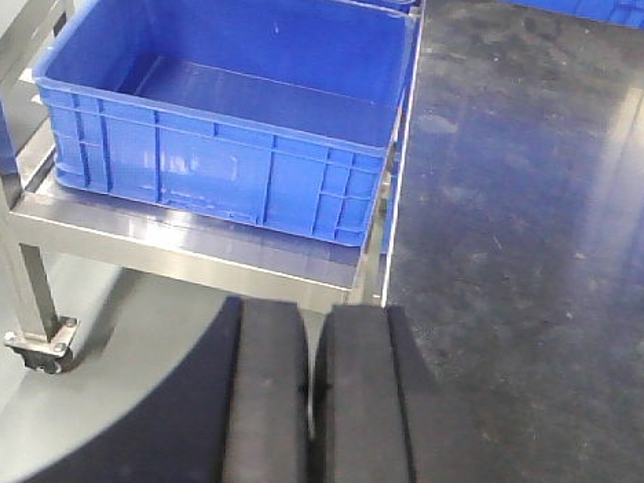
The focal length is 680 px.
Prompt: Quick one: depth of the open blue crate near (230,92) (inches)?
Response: 41.4 inches

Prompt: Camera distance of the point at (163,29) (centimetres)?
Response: 105.1 centimetres

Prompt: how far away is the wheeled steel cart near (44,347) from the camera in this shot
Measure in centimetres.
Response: 108.5 centimetres

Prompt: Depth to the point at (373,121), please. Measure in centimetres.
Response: 105.2 centimetres

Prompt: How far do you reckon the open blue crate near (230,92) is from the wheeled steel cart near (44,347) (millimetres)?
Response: 501 millimetres

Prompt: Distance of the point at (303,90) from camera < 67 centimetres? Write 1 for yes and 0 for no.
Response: 0

